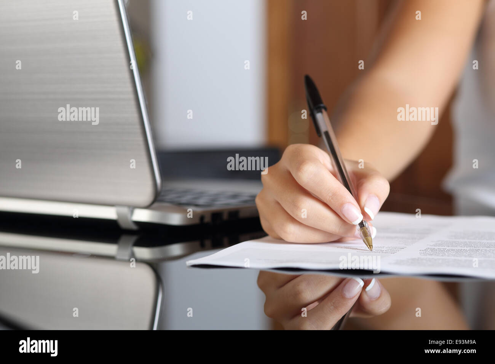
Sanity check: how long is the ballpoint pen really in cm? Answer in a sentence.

It's 14.1cm long.

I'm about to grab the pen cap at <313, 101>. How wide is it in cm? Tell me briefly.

About 1.3cm across.

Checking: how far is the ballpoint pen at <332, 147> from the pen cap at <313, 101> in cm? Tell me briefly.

Looks like 6.6cm.

